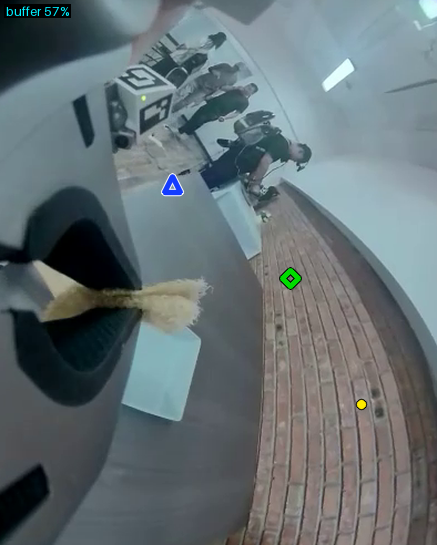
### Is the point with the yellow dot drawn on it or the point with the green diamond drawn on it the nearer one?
The point with the yellow dot drawn on it.

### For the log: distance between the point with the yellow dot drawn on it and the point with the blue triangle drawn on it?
97.9 centimeters.

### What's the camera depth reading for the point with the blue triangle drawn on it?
51.9 centimeters.

